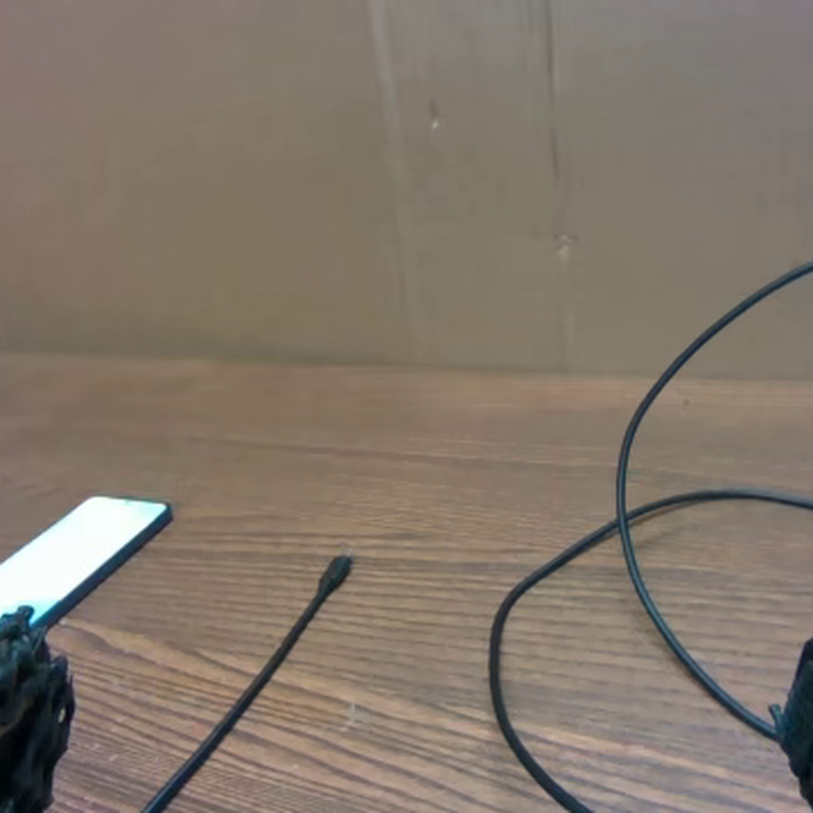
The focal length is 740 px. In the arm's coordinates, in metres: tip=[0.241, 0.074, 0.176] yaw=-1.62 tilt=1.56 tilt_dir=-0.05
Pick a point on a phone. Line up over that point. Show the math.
Phone: pixel (50, 574)
Going straight down, the gripper lands: below the image
Offset right in the image ≈ -0.258 m
Offset up in the image ≈ 0.281 m
Image right, in the arm's axes = (cos(yaw), sin(yaw)) = (cos(-1.62), sin(-1.62)) = (-0.049, -0.999)
Image up, in the arm's axes = (-sin(yaw), cos(yaw)) = (0.999, -0.049)
Move = offset right × image right + offset up × image up = -0.258 × (-0.049, -0.999) + 0.281 × (0.999, -0.049) = (0.293, 0.244) m
Target = tip + move = (0.241, 0.074) + (0.293, 0.244) = (0.534, 0.318) m
Length of the move = √(0.293² + 0.244²) = 0.381 m
Lined up before the move (within 0.02 m)? 0.381 ≥ 0.02, so no
